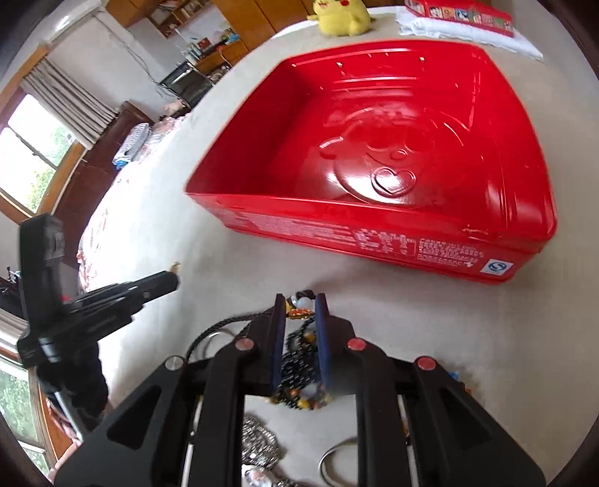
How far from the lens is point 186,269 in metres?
0.230

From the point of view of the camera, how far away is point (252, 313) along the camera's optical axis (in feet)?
0.574

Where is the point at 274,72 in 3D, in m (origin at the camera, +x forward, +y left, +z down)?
(0.224, 0.032, -0.215)

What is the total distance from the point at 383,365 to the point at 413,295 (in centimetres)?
8.2

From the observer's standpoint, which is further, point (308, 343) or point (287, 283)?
point (287, 283)

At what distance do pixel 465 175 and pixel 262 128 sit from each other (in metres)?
0.209

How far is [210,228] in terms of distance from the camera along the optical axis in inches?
9.41

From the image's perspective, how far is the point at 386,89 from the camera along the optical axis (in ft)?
0.721

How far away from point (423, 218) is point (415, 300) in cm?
6.8

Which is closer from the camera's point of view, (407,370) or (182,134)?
(407,370)

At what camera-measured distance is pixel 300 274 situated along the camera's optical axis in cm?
17.1

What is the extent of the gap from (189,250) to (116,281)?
23.1 cm

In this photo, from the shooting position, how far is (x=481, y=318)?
0.105 meters

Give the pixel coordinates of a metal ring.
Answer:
(337, 464)

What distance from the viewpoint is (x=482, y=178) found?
0.445 feet

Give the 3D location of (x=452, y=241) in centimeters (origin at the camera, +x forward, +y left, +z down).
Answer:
(8.9, -7.0, -0.2)

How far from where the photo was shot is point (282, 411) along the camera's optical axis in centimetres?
13.2

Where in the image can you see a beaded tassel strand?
(297, 303)

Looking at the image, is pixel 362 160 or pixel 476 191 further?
pixel 362 160

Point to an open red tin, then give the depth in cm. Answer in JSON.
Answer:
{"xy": [374, 220], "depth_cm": 10.2}
